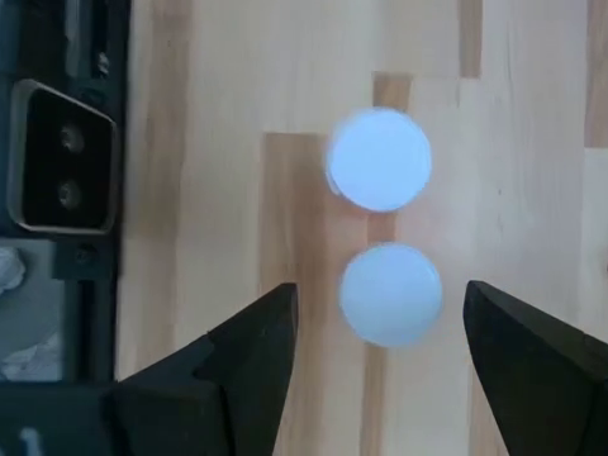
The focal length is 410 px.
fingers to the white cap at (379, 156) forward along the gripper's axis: 0.8 cm
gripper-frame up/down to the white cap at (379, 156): 3.7 cm up
